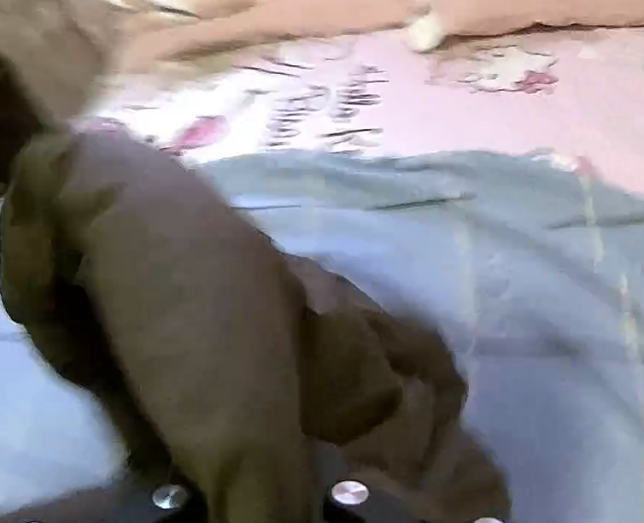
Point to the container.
I can't spot any container.
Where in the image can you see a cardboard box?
There isn't a cardboard box in this view.
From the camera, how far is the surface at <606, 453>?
26.5 cm
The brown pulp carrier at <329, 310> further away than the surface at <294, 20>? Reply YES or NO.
No brown pulp carrier in view, so I can't say.
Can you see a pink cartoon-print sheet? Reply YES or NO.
YES
